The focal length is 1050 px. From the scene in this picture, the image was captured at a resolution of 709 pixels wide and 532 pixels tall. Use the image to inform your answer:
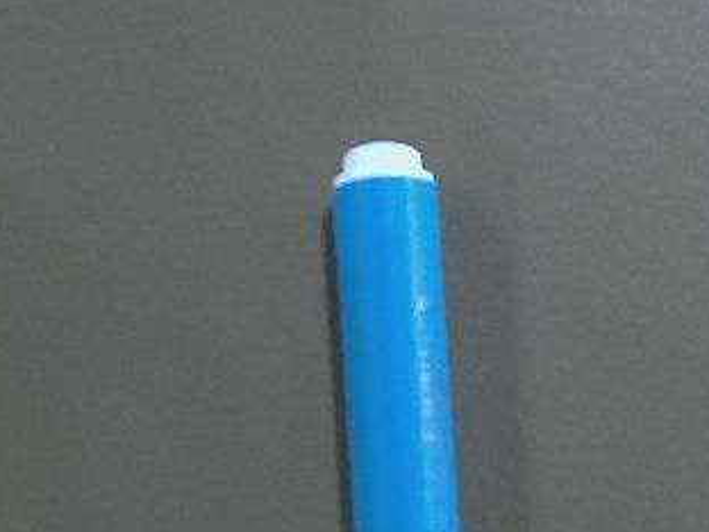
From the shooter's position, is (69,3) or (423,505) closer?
(423,505)

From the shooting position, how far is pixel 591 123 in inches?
6.52

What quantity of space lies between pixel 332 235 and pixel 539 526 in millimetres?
56

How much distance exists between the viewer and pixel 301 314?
167mm

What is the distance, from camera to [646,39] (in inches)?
6.55

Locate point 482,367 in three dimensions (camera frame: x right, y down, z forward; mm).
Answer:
(20, 16, 163)

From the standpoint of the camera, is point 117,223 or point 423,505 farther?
point 117,223

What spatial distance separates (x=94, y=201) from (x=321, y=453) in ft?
0.176

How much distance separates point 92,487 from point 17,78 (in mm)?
66

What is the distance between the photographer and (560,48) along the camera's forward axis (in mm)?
168

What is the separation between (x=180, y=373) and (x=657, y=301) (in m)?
0.076

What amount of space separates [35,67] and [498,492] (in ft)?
0.327

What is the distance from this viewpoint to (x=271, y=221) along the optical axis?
0.555 ft

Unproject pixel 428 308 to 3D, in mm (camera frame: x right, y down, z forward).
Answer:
(11, 6, 153)

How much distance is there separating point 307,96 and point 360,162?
2.0cm

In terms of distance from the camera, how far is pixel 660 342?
0.160 m

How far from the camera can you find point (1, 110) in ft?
0.577

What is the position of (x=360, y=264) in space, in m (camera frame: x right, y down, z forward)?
(0.001, 0.000, 0.153)

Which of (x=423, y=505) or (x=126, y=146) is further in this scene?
(x=126, y=146)

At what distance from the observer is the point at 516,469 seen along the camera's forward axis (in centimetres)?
16.0

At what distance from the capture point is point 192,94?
0.173m
